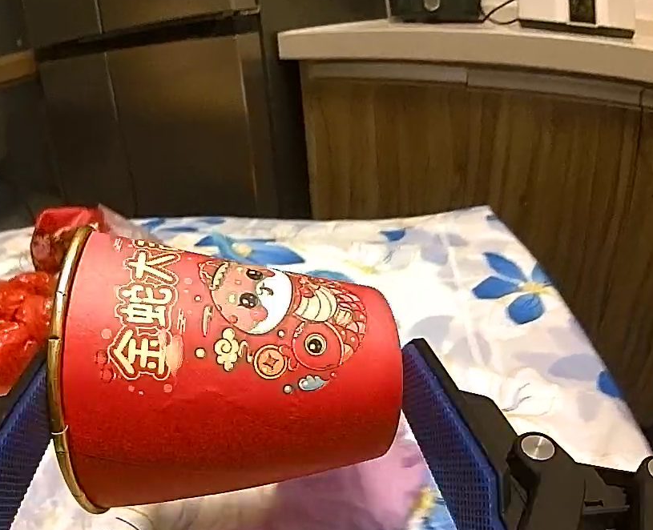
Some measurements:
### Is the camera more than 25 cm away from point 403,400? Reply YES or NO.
NO

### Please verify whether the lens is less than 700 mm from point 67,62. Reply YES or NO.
NO

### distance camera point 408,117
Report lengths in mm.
The camera is 800 mm from point 408,117.

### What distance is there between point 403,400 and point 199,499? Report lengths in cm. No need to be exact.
approx 13 cm

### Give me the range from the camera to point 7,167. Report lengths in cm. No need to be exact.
Maybe 112 cm.

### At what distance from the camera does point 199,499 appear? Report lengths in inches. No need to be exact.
Roughly 8 in.

